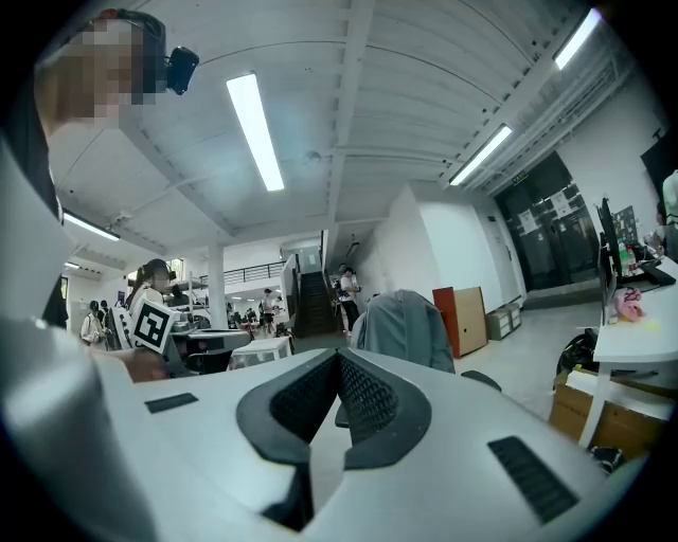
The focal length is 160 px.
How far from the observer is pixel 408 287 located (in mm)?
3078

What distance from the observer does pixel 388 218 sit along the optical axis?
11.204 ft

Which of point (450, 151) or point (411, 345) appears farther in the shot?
point (450, 151)

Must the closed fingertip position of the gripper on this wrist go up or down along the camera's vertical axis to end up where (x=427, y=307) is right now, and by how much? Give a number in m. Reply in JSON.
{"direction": "down", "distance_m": 0.166}

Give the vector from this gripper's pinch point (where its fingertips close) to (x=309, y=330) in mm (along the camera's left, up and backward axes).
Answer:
(936, -2081, -5300)

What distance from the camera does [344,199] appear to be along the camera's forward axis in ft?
9.298

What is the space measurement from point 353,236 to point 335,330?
10.030ft

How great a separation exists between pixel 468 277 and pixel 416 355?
223.3 cm

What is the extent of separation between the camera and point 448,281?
6.968 ft

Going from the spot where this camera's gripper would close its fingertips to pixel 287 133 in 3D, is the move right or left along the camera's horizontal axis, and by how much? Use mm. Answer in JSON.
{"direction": "left", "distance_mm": 521}

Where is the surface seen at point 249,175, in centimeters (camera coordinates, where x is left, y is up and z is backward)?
(116.2, 127.4, -179.7)

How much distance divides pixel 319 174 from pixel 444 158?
1997 millimetres

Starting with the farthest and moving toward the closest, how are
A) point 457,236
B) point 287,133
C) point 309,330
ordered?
point 309,330, point 457,236, point 287,133

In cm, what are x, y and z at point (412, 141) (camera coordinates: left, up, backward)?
(-101.3, 172.5, -167.0)

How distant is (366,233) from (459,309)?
3.331 m

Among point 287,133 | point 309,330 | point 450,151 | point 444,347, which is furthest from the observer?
point 309,330

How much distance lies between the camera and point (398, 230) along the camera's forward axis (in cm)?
307.7

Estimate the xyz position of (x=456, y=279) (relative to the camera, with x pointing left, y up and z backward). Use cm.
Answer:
(-184.9, -14.8, -214.1)

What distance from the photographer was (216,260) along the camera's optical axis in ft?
9.058

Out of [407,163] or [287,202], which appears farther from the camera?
[287,202]

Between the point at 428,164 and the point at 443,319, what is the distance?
2.472 meters

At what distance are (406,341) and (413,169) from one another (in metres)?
2.649

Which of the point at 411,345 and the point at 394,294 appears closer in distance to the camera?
the point at 411,345

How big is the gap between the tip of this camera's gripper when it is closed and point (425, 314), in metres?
0.914

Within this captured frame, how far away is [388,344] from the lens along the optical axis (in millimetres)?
863

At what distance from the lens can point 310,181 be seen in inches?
87.24

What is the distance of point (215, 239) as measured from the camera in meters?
2.832
